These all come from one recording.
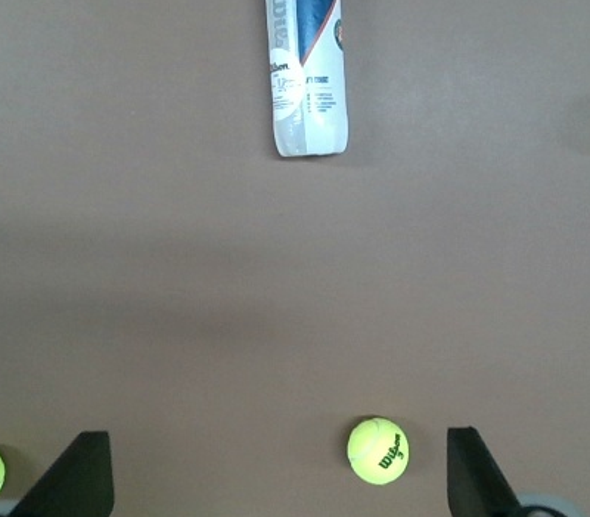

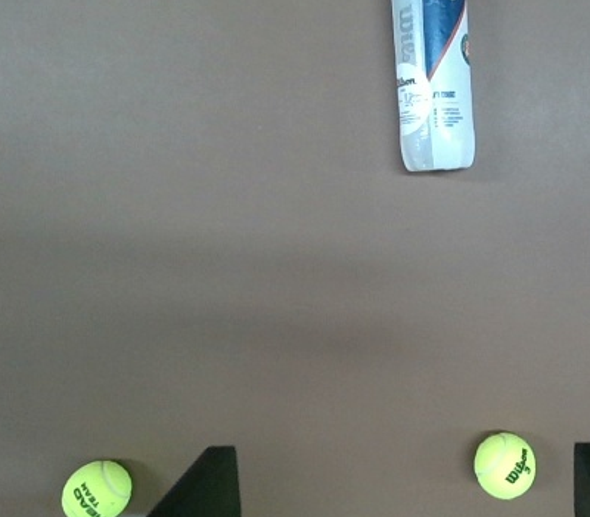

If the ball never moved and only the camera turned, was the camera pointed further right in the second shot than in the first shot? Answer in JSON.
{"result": "no"}
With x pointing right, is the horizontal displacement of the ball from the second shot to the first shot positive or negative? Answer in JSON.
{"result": "negative"}
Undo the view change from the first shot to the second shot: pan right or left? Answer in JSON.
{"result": "right"}
